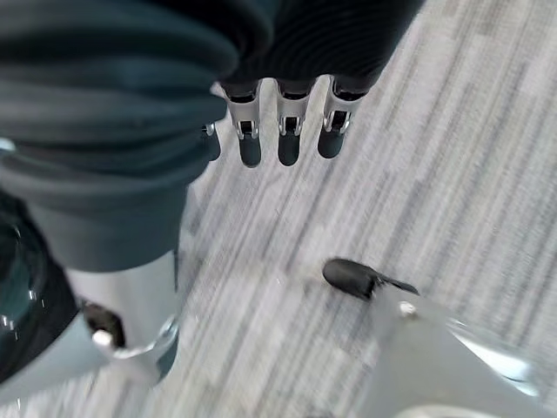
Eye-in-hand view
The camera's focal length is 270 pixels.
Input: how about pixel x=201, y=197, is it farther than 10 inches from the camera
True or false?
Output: true
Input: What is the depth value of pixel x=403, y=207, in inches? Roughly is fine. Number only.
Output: 22
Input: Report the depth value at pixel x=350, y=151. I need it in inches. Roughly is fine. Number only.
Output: 23
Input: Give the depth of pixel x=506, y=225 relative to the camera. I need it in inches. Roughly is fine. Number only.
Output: 20
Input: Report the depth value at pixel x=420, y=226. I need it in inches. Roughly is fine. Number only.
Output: 21
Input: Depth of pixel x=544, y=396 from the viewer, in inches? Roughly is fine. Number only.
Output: 17
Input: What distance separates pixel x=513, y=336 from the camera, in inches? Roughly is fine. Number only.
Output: 19
